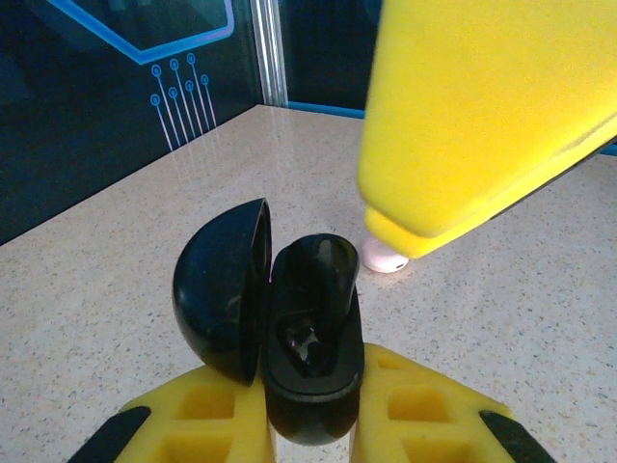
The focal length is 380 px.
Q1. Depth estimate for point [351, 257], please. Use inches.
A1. 3.3 in

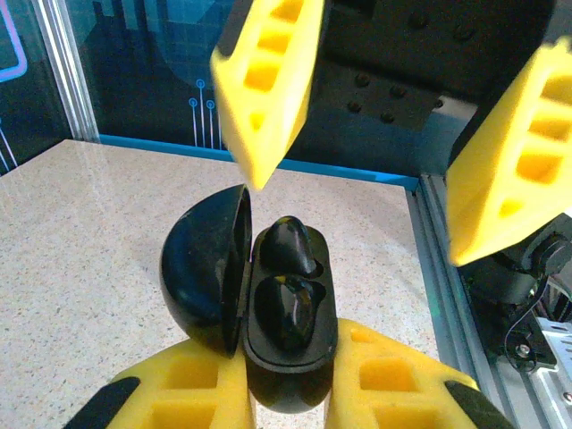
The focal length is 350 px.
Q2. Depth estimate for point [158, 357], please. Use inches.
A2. 2.7 in

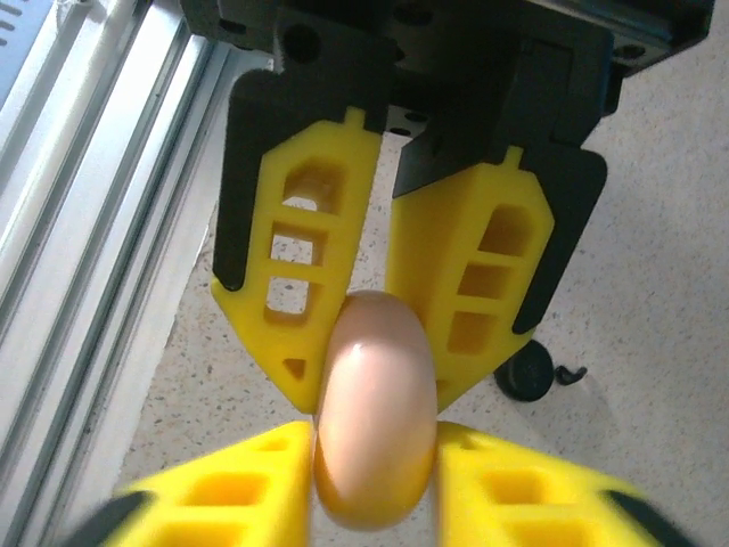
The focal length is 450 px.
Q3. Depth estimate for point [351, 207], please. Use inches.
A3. 3.2 in

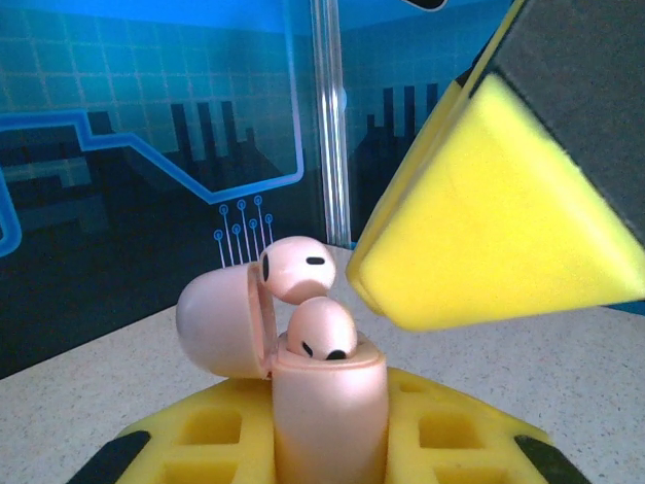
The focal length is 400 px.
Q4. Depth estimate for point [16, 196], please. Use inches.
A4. 18.1 in

